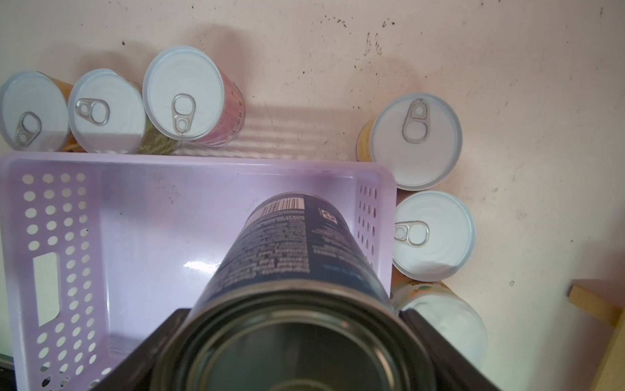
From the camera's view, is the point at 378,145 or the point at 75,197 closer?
the point at 378,145

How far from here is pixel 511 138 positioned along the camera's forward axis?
25.3 cm

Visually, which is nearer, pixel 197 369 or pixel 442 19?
pixel 197 369

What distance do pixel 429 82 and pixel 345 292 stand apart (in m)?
0.256

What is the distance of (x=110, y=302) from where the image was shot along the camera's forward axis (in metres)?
0.279

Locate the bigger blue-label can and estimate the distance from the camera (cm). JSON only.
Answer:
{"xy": [295, 237], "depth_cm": 8.9}

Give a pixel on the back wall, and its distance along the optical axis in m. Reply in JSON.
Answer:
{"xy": [190, 179], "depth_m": 0.261}

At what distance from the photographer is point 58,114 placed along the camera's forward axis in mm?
200

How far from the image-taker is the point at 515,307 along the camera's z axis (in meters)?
0.271

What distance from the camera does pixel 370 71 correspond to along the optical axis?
9.72 inches

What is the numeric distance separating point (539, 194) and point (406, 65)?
0.638 ft

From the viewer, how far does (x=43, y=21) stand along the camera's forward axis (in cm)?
24.5

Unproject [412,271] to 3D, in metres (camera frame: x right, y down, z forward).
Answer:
(0.088, 0.063, 0.207)

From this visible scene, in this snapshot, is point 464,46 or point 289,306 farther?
point 464,46

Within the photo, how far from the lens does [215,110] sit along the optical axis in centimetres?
19.6

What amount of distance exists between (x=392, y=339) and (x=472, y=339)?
0.170 metres

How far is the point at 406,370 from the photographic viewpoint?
0.069 meters

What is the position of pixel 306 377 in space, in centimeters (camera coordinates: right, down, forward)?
(-0.2, 5.3, 7.0)

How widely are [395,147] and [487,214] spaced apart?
150 mm
